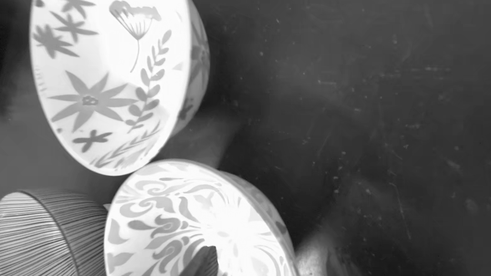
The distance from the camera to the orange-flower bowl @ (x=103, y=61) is 15.0 cm.
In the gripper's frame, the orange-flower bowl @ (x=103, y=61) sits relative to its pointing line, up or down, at 6.7 cm up.
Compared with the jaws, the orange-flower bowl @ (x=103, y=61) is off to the left.
